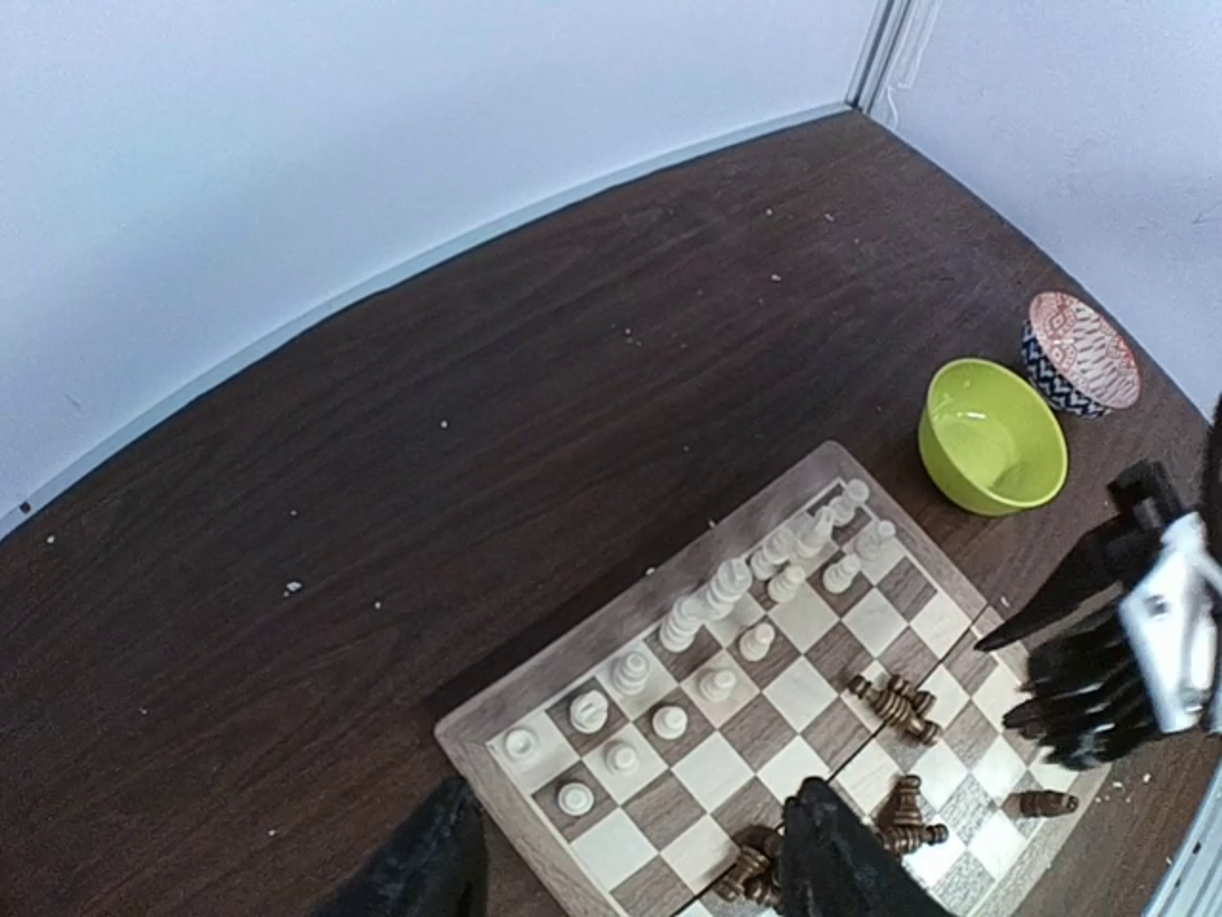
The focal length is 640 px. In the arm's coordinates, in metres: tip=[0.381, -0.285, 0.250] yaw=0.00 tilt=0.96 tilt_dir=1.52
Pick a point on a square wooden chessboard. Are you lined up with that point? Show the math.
Square wooden chessboard: at (646, 854)
Spot straight below the gripper: (600, 816)
Gap right in the image: about 0.022 m
Gap up in the image: about -0.019 m
Image right, in the arm's axes = (cos(yaw), sin(yaw)) = (cos(0.00), sin(0.00)) = (1.000, 0.000)
Image up, in the arm's axes = (-sin(yaw), cos(yaw)) = (0.000, 1.000)
Move = gap right * image right + gap up * image up = 0.022 * (1.000, 0.000) + (-0.019) * (0.000, 1.000) = (0.022, -0.019) m
Goal = tip + move = (0.381, -0.285) + (0.022, -0.019) = (0.403, -0.304) m
Length of the move = sqrt(0.022^2 + (-0.019)^2) = 0.029 m
Lined up (within 0.02 m)? 0.029 >= 0.02, so no
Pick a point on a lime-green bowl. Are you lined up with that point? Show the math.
Lime-green bowl: at (995, 453)
Spot straight below the gripper: (600, 816)
Gap right in the image: about 0.278 m
Gap up in the image: about 0.224 m
Image right, in the arm's axes = (cos(yaw), sin(yaw)) = (cos(0.00), sin(0.00)) = (1.000, 0.000)
Image up, in the arm's axes = (-sin(yaw), cos(yaw)) = (0.000, 1.000)
Move = gap right * image right + gap up * image up = 0.278 * (1.000, 0.000) + 0.224 * (0.000, 1.000) = (0.278, 0.224) m
Goal = tip + move = (0.381, -0.285) + (0.278, 0.224) = (0.659, -0.061) m
Length of the move = sqrt(0.278^2 + 0.224^2) = 0.357 m
Lined up (within 0.02 m)? 0.357 >= 0.02, so no
